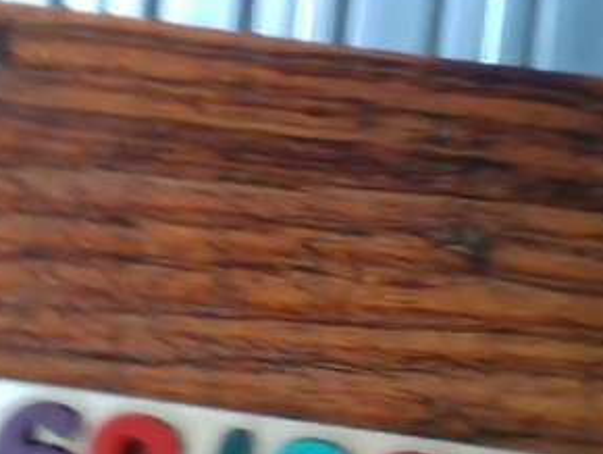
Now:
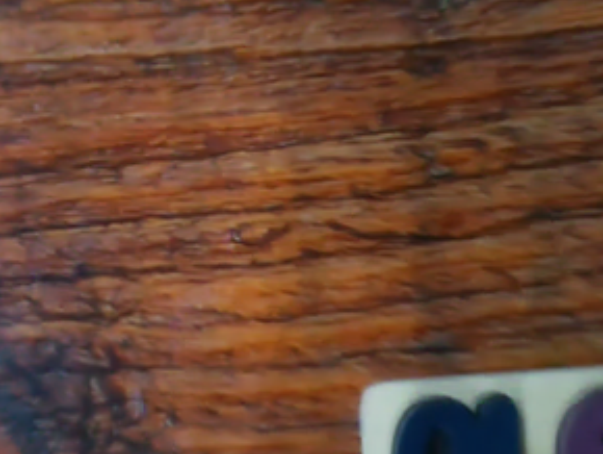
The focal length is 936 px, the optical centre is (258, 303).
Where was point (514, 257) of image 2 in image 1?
[2, 283]
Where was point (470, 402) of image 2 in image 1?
out of view
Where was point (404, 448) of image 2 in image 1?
out of view
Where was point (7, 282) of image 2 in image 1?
out of view
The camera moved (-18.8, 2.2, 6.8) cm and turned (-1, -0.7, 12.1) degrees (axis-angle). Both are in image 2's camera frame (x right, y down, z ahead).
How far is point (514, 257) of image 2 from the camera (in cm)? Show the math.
In image 1: (2, 283)
Lens distortion: small
Without the rotation = (2, 283) rotated by (1, 0.7, -12.1) degrees = (14, 320)
Shift in x = 14 - 514 = -500 px
Pixels from centre = 14 - 258 = -244 px
Depth = (focal length * move right - pixels from centre * move ahead) / shift = (936 * (-18.8) - (-244) * 6.8) / (-500) = (-17596.8 - (-1659.2)) / (-500) = -15937.6 / (-500) = 31.9 cm
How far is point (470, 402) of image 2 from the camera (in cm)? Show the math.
In image 1: out of view, so can't triangulate
Depth by eye: about 31.7 cm
